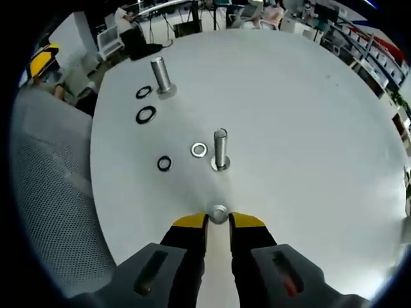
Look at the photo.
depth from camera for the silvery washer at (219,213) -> About 123 mm.
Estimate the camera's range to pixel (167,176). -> About 142 mm.
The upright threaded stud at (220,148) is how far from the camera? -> About 104 mm.
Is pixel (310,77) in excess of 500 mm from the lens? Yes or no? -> No.
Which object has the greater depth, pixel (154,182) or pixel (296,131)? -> Pixel (296,131).
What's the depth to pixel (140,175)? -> About 143 mm.
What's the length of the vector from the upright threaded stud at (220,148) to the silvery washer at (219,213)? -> About 64 mm.
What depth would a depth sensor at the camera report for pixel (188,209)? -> About 126 mm.
